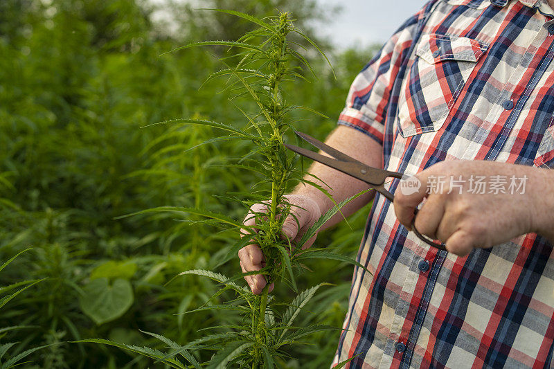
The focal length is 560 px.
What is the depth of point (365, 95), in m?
0.861
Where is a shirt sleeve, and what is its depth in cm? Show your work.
Location: (379, 82)
Edges: (356, 128), (432, 1)
Apparent size = sqrt((432 - 356)^2 + (128 - 1)^2) = 148 px
True size ≈ 22.5 cm
Distance from the camera = focal length * true size / apparent size = 560 * 22.5 / 148 = 85.1 cm
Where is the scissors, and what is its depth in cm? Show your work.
Location: (356, 172)
Edges: (294, 132), (445, 247)
Apparent size = sqrt((445 - 294)^2 + (247 - 132)^2) = 190 px
True size ≈ 21.9 cm
Distance from the camera = focal length * true size / apparent size = 560 * 21.9 / 190 = 64.5 cm
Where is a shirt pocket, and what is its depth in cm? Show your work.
Location: (435, 81)
Edges: (404, 136), (462, 37)
Apparent size = sqrt((462 - 404)^2 + (136 - 37)^2) = 115 px
True size ≈ 15.8 cm
Distance from the camera = focal length * true size / apparent size = 560 * 15.8 / 115 = 76.9 cm
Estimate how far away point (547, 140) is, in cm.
65.5
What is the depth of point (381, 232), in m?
0.755
